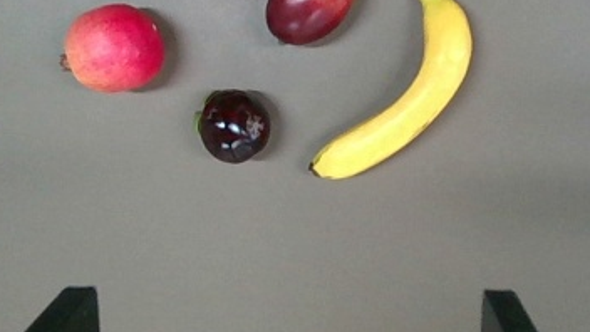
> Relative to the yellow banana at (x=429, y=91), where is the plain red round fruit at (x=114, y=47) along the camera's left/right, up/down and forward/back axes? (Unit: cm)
25.4 to the left, 3.5 up, 0.2 forward
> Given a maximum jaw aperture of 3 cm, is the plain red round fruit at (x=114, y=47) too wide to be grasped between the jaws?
Yes
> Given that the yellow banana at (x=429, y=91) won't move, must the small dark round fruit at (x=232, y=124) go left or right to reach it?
right
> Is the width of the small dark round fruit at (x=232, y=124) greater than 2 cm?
Yes
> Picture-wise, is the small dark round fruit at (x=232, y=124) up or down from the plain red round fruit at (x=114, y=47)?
down
